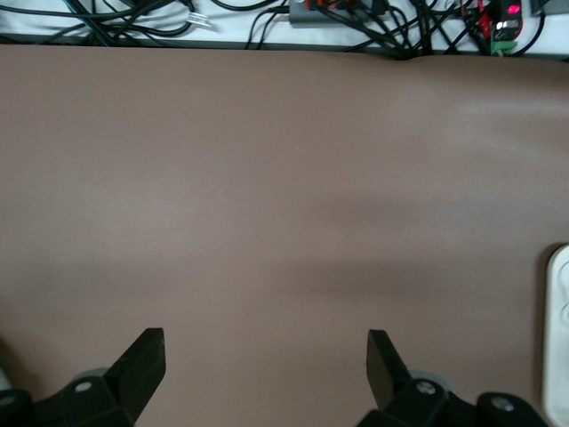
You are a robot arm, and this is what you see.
Prompt: From the camera, how far is the surface at (x=318, y=211), in cm?
Response: 40.6 cm

Prompt: How far into the scene is the surface at (x=15, y=155), counting from the camera, in cm?
Response: 39.8 cm

Prompt: Camera distance of the surface at (x=524, y=179), in cm?
Response: 41.1 cm

Prompt: distance from the surface at (x=318, y=211) to the surface at (x=15, y=155), in cm?
Response: 36.0 cm

Prompt: How far is the surface at (x=554, y=245) from where the picture was taken, in cm?
Response: 41.2 cm

Prompt: For this image, determine the depth of the surface at (x=232, y=392). (in cm)
Response: 40.6 cm

Prompt: Estimate the distance from the camera to the surface at (x=95, y=181). (in cm)
Response: 40.0 cm

Prompt: I need to know: is the surface at (x=356, y=324) over 20 cm from the camera? (yes/no)
Response: yes

